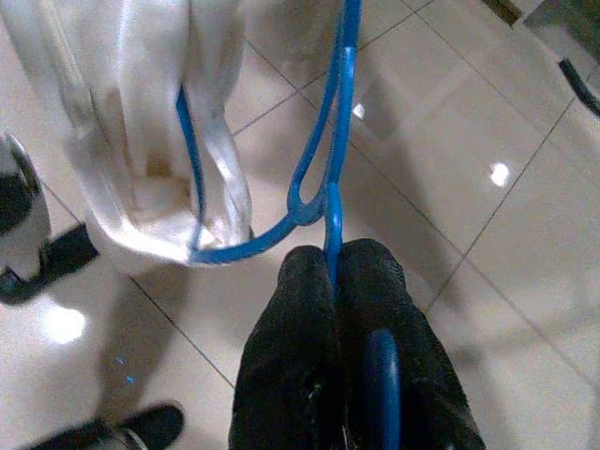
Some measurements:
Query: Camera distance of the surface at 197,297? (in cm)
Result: 67 centimetres
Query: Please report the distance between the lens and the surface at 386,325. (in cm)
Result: 6 centimetres
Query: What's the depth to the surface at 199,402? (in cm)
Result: 62 centimetres
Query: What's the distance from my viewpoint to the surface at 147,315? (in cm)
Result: 64 centimetres
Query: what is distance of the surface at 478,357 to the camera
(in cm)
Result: 86 centimetres
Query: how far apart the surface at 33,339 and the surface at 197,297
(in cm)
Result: 25 centimetres
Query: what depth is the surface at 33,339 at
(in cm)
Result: 58 centimetres
